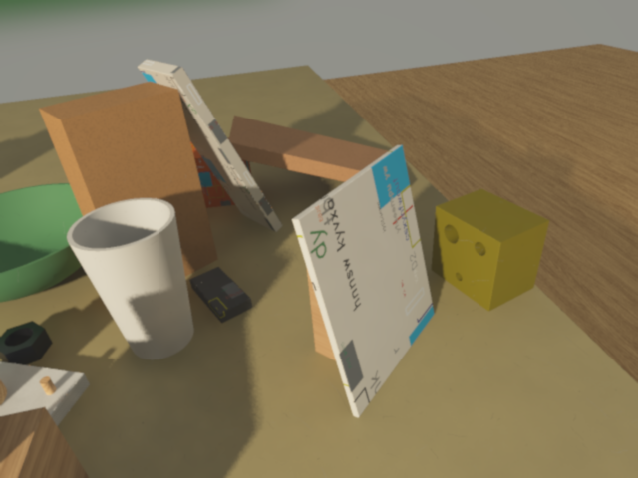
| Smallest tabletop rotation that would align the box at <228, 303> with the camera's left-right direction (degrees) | 53 deg |
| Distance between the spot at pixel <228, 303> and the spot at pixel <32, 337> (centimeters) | 15cm |
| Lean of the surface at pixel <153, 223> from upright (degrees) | 6 deg |
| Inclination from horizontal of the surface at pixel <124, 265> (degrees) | 84 deg |
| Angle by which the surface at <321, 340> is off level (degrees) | 90 deg |
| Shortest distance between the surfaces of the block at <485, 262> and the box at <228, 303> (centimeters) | 17cm |
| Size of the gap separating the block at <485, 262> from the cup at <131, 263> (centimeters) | 21cm |
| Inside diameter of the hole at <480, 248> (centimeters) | 1cm |
